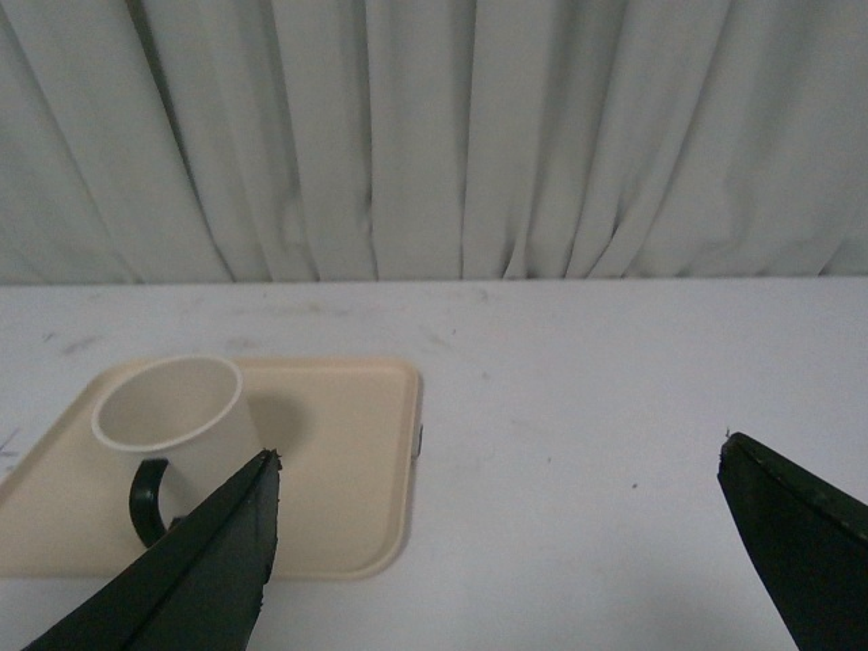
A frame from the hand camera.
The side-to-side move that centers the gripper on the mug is 20.8 cm left.
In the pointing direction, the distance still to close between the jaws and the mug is 24.9 cm.
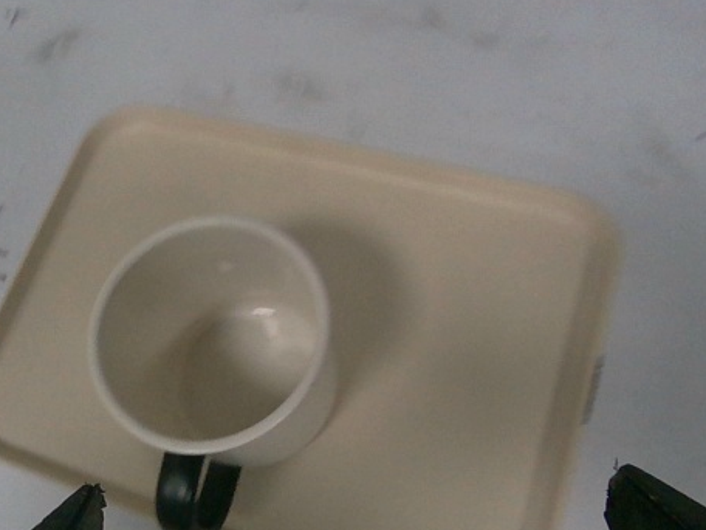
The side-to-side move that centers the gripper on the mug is 4.4 cm left.
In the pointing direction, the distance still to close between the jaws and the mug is 19.5 cm.
